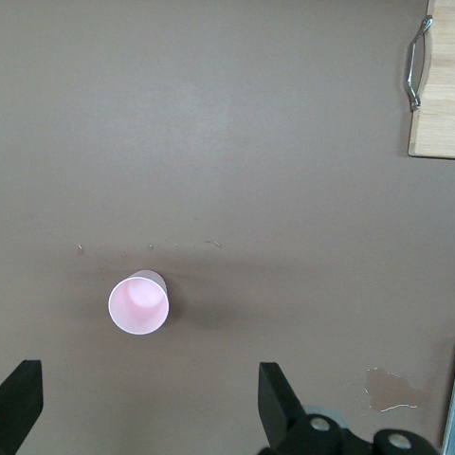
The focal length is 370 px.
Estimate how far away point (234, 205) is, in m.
0.523
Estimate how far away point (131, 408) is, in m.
0.576
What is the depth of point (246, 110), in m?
0.503
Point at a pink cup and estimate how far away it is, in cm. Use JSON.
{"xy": [139, 299], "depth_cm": 54.2}
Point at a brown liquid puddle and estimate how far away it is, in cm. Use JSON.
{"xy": [391, 392], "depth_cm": 55.3}
